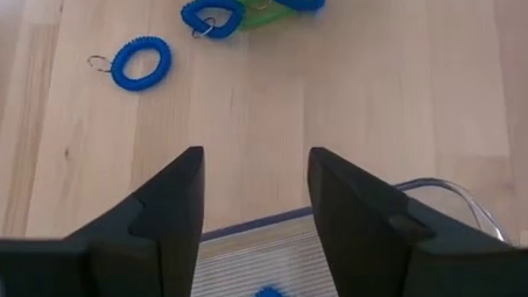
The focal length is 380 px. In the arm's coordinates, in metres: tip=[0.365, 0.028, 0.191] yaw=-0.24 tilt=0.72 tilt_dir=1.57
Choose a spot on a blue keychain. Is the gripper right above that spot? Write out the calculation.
Blue keychain: at (146, 42)
Spot straight below the gripper: (284, 217)
Offset right in the picture ~ -0.114 m
Offset up in the picture ~ 0.149 m
Picture right, in the arm's axes = (cos(yaw), sin(yaw)) = (cos(-0.24), sin(-0.24)) = (0.971, -0.238)
Picture up, in the arm's axes = (-sin(yaw), cos(yaw)) = (0.238, 0.971)
Move = offset right * picture right + offset up * picture up = -0.114 * (0.971, -0.238) + 0.149 * (0.238, 0.971) = (-0.075, 0.172) m
Goal = tip + move = (0.365, 0.028) + (-0.075, 0.172) = (0.290, 0.200) m
Length of the move = sqrt((-0.075)**2 + 0.172**2) = 0.188 m
Lined up (within 0.02 m)? 0.188 >= 0.02, so no
